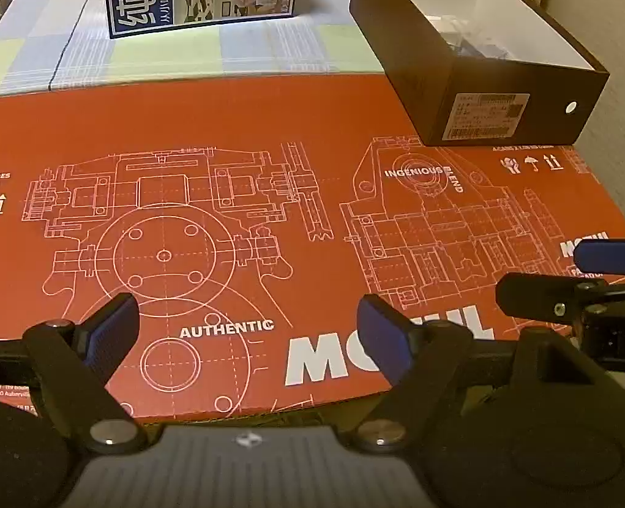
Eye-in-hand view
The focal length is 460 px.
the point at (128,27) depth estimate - 21.0 in
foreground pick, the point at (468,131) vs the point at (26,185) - The point at (26,185)
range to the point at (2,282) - 12.2 in
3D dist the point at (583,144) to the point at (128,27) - 42.9 in
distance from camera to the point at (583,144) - 40.3 in
